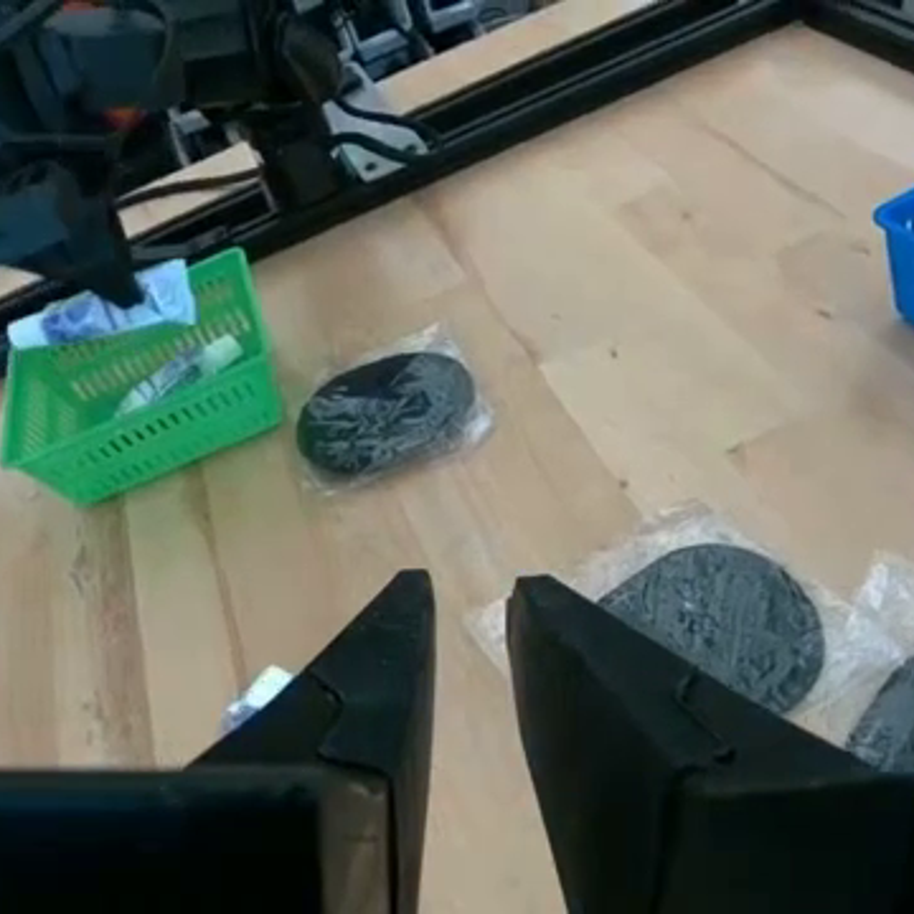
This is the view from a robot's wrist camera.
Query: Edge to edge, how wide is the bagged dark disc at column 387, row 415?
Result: approx. 9.7 cm
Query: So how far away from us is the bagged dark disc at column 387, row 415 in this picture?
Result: approx. 43.3 cm
